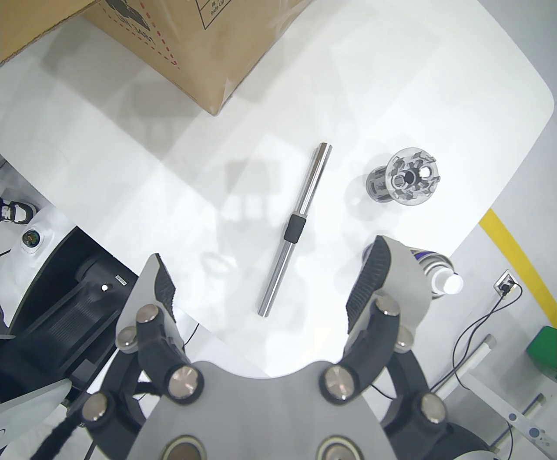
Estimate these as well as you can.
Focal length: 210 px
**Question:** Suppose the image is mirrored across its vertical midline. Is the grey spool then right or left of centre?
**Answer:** left

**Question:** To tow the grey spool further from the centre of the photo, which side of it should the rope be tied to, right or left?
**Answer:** right

